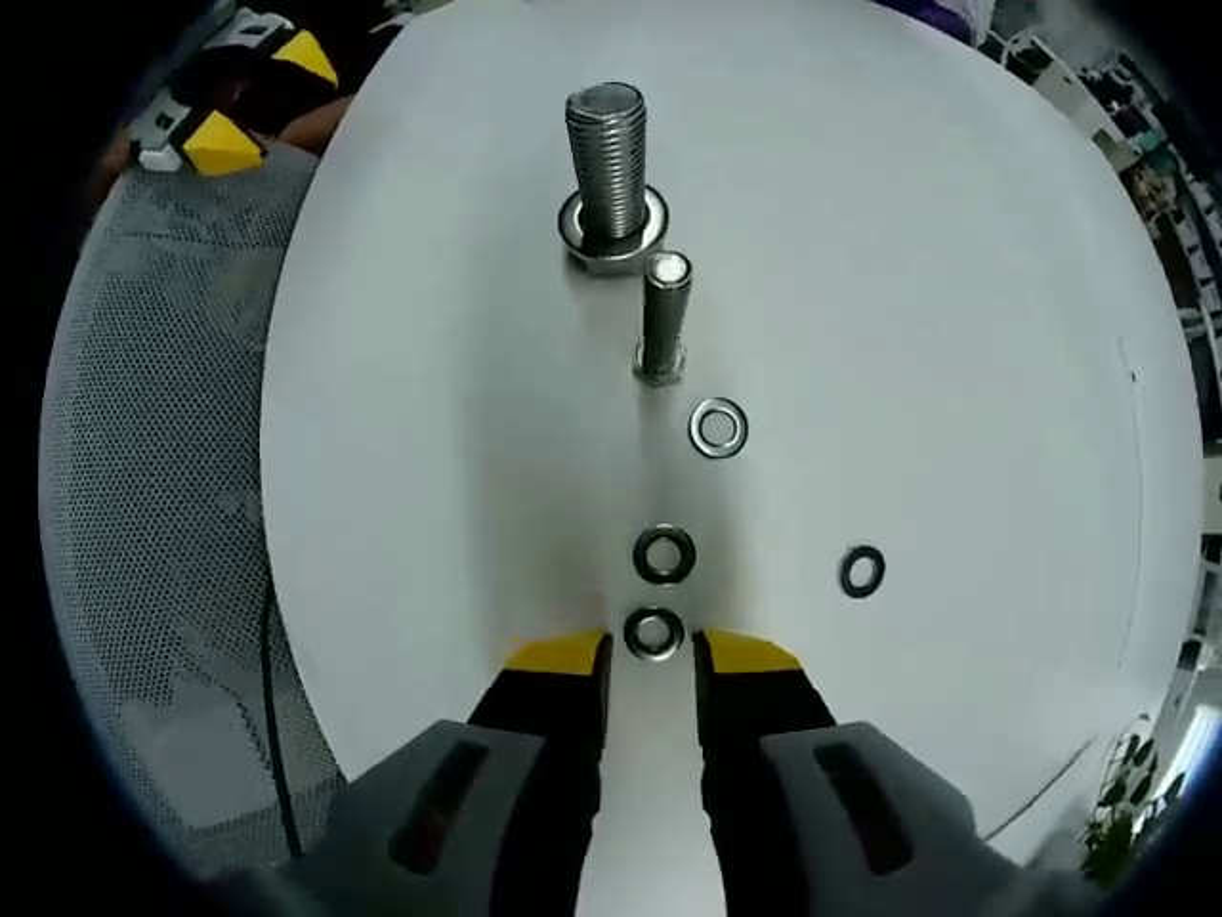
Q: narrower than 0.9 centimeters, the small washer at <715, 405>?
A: No.
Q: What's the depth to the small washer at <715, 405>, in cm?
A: 13
